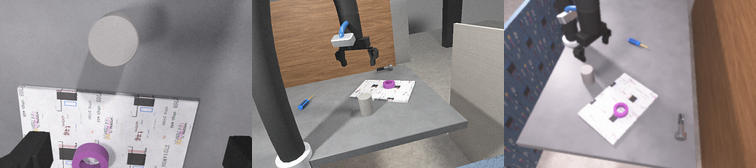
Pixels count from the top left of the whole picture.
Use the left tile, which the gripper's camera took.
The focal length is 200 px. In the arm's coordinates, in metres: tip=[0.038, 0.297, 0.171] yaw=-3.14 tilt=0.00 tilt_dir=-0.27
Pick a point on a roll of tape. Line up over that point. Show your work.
Roll of tape: pixel (91, 152)
Spot straight below the gripper: (130, 61)
Error right in the picture ≈ -0.051 m
Error up in the picture ≈ -0.128 m
Picture right, in the arm's axes = (cos(yaw), sin(yaw)) = (cos(-3.14), sin(-3.14)) = (-1.000, -0.002)
Picture up, in the arm's axes = (-sin(yaw), cos(yaw)) = (0.002, -1.000)
Move = error right · picture right + error up · picture up = -0.051 · (-1.000, -0.002) + (-0.128) · (0.002, -1.000) = (0.051, 0.128) m
Target = tip + move = (0.038, 0.297) + (0.051, 0.128) = (0.089, 0.425) m
Distance to move = √(0.051² + 0.128²) = 0.138 m
Already lined up (within 0.02 m)? 0.138 ≥ 0.02, so no
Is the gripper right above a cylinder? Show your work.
Cylinder: pixel (113, 40)
Spot straight below the gripper: (130, 61)
Error right in the picture ≈ -0.019 m
Error up in the picture ≈ 0.042 m
Picture right, in the arm's axes = (cos(yaw), sin(yaw)) = (cos(-3.14), sin(-3.14)) = (-1.000, -0.002)
Picture up, in the arm's axes = (-sin(yaw), cos(yaw)) = (0.002, -1.000)
Move = error right · picture right + error up · picture up = -0.019 · (-1.000, -0.002) + 0.042 · (0.002, -1.000) = (0.019, -0.042) m
Target = tip + move = (0.038, 0.297) + (0.019, -0.042) = (0.057, 0.255) m
Distance to move = √(0.019² + (-0.042)²) = 0.046 m
Lined up (within 0.02 m)? 0.046 ≥ 0.02, so no
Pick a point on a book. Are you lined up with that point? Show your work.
Book: pixel (110, 125)
Spot straight below the gripper: (130, 61)
Error right in the picture ≈ -0.025 m
Error up in the picture ≈ -0.093 m
Picture right, in the arm's axes = (cos(yaw), sin(yaw)) = (cos(-3.14), sin(-3.14)) = (-1.000, -0.002)
Picture up, in the arm's axes = (-sin(yaw), cos(yaw)) = (0.002, -1.000)
Move = error right · picture right + error up · picture up = -0.025 · (-1.000, -0.002) + (-0.093) · (0.002, -1.000) = (0.025, 0.093) m
Target = tip + move = (0.038, 0.297) + (0.025, 0.093) = (0.063, 0.390) m
Distance to move = √(0.025² + 0.093²) = 0.096 m
Lined up (within 0.02 m)? 0.096 ≥ 0.02, so no
